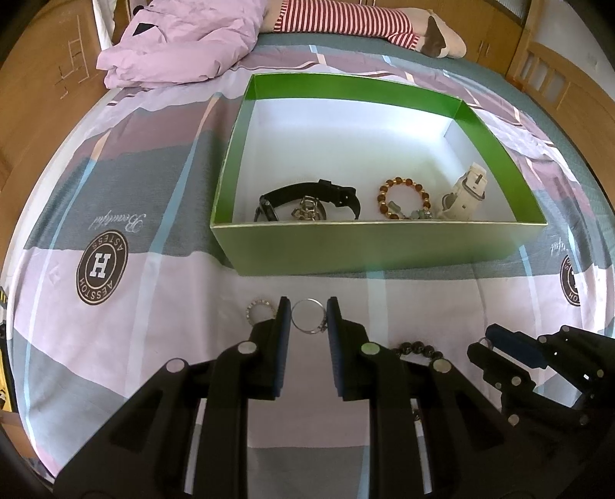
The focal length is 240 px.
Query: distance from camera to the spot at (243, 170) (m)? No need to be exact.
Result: 0.20 meters
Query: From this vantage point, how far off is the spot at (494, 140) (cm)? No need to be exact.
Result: 19 centimeters
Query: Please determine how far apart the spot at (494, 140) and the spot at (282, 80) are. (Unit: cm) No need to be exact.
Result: 26 centimeters
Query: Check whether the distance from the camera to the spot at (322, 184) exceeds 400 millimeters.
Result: no
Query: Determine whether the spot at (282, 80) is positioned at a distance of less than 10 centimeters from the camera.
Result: no
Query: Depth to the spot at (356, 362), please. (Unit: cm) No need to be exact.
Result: 7 centimeters
